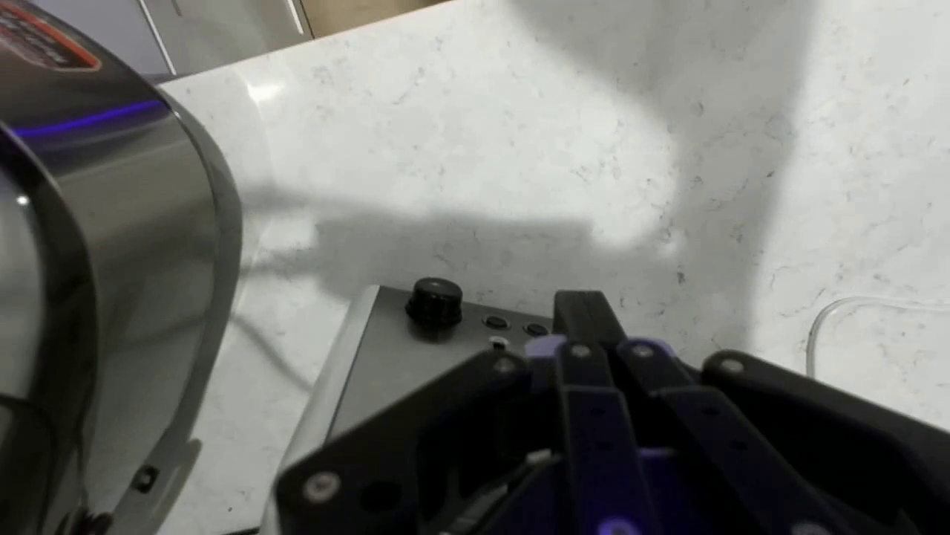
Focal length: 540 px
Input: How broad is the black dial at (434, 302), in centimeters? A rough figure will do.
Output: 3 cm
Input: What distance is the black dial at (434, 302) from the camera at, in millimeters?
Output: 272 mm
